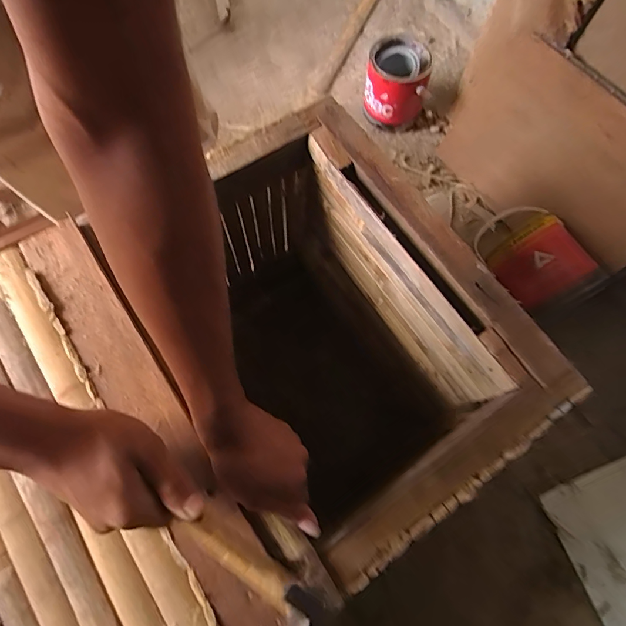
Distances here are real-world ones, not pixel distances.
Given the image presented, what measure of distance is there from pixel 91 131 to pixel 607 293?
42.31 inches

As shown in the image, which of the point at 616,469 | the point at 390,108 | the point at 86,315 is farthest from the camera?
the point at 390,108

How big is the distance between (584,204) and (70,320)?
3.200 ft

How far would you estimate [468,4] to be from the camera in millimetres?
1115

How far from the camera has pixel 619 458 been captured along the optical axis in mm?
766

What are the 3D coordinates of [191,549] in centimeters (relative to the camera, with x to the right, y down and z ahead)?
(-10.3, 20.2, 34.9)

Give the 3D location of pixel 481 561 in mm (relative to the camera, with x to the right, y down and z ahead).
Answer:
(303, 448, 736)

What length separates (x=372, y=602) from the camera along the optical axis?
2.318 ft

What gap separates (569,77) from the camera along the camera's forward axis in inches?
30.25

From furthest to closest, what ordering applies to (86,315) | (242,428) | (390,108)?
(390,108) → (86,315) → (242,428)

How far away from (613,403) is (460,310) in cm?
68.1

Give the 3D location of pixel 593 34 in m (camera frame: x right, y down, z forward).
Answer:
(0.608, -0.602, 0.883)

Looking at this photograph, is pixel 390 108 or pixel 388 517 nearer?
pixel 388 517

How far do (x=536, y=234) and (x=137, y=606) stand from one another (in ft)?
2.875

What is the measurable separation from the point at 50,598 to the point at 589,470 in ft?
2.786

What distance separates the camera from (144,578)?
13.66 inches

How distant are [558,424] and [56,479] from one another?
0.839 metres

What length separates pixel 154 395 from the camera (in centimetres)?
38.7

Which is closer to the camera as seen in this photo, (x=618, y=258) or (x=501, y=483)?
(x=501, y=483)

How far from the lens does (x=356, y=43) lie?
1.167 meters

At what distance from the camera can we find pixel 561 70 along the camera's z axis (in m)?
0.777

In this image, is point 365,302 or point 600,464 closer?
point 365,302

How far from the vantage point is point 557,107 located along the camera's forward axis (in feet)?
2.658
